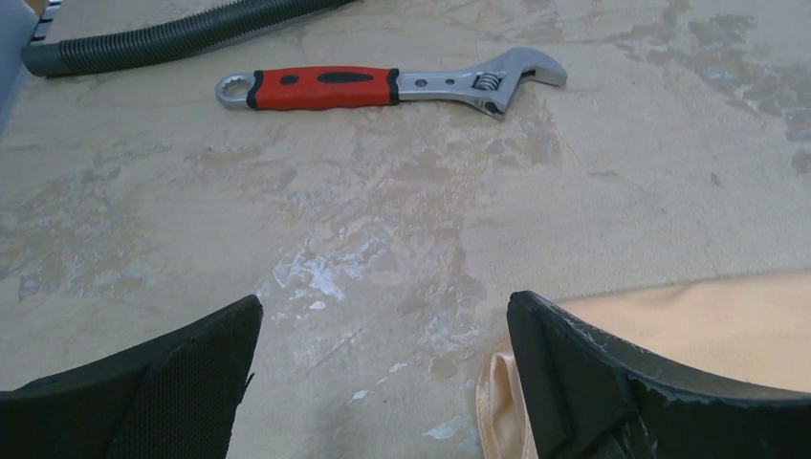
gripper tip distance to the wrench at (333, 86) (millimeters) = 199
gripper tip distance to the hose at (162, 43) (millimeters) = 310
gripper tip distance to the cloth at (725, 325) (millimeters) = 155
